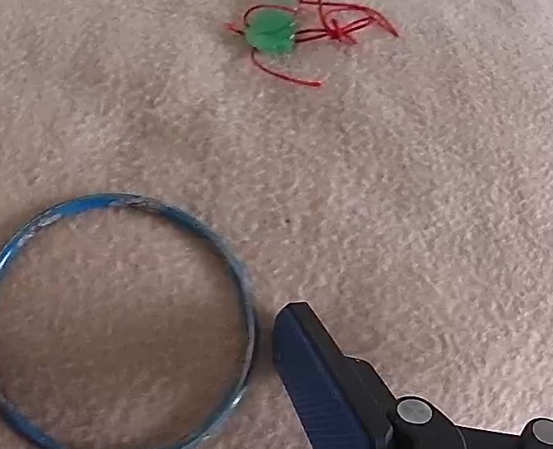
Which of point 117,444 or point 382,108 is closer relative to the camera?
point 117,444

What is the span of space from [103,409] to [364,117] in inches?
4.54

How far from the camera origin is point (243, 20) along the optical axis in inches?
6.73

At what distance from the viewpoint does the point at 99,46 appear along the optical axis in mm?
153

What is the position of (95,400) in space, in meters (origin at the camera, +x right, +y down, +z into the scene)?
(-0.040, 0.042, 0.108)

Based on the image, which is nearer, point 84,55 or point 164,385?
point 164,385

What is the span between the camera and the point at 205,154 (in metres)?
0.14

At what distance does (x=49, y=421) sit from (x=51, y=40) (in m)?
0.12

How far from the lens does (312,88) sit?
16.2 centimetres

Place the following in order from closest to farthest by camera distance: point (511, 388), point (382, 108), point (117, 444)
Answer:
point (117, 444) < point (511, 388) < point (382, 108)

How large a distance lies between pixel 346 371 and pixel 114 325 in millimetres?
57

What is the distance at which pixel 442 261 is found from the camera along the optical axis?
0.14m

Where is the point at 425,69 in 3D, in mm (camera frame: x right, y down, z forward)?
(58, -54, 177)

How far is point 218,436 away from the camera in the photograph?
112mm

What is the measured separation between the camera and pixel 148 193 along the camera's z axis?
133 mm

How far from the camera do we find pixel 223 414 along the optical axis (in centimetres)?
11.3

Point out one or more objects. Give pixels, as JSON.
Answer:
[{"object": "blue bangle", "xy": [117, 332]}]

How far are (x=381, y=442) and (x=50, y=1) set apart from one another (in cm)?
17.4
